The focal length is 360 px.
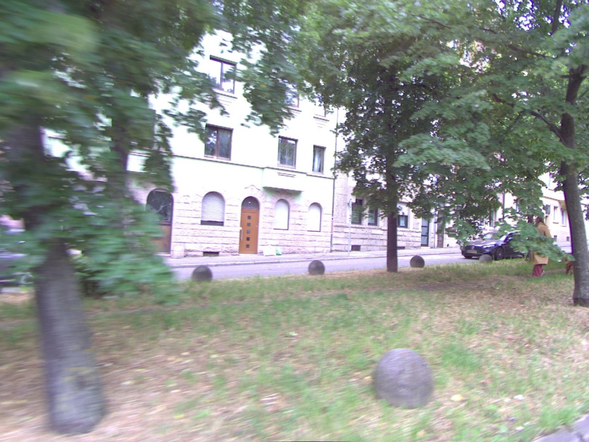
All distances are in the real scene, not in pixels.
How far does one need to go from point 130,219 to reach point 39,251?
550 mm

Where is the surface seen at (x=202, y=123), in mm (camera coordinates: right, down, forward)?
(-1041, -1067, 4189)

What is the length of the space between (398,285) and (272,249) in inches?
461

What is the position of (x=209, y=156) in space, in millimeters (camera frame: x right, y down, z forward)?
(-4209, -3085, 18270)

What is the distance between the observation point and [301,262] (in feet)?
52.0

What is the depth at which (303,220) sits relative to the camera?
67.2 ft

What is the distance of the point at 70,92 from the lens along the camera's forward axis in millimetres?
2104

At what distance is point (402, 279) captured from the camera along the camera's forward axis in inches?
345

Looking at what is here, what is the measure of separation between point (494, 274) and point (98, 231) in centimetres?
1030

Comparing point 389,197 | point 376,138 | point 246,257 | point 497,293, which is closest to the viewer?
point 497,293

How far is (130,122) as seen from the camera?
244 centimetres

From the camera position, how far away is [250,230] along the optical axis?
19.2 meters

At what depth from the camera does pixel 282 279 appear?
8421 mm

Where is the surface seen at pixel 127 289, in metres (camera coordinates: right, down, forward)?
(-3.14, 1.24, 7.02)

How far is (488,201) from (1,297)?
12.0m

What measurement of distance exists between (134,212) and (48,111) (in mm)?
935

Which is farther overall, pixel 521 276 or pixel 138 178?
pixel 521 276

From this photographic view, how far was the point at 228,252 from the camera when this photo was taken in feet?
60.5

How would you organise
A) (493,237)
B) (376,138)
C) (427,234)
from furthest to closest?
(427,234), (376,138), (493,237)

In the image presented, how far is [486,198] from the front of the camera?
10573mm

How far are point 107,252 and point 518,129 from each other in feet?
19.0

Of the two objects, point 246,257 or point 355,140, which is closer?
point 355,140

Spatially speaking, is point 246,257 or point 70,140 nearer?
point 70,140
